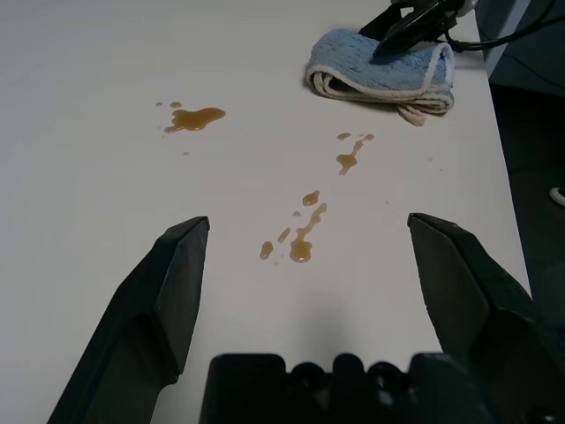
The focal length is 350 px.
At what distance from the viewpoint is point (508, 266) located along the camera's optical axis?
236 mm

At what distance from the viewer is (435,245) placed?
112 millimetres

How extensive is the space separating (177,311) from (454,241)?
81 mm

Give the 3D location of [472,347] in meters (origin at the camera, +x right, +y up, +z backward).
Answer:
(0.047, -0.033, -0.085)

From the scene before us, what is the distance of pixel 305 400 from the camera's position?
60 millimetres

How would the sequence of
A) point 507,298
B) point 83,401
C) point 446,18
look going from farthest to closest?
1. point 446,18
2. point 507,298
3. point 83,401

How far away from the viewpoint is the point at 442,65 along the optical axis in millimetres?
342

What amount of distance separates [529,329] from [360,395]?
1.78 inches

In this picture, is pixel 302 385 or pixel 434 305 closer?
pixel 302 385

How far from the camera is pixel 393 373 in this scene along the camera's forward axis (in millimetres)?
62

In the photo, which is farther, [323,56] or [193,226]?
[323,56]

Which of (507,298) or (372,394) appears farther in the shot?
(507,298)

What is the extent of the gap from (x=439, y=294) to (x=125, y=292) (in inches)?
3.46

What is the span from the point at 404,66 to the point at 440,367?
0.348 m

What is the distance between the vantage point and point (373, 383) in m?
0.061

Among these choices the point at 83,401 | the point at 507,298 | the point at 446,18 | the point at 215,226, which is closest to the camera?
the point at 83,401

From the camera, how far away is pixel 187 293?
9.4cm

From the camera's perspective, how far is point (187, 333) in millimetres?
92

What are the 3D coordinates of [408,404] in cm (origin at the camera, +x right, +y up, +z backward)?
(2.1, -3.2, -5.8)

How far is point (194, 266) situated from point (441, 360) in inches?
2.69

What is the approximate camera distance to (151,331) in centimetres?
7.5

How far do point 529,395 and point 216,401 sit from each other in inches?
2.51

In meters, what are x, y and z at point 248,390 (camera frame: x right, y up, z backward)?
(-0.006, -0.032, -0.062)
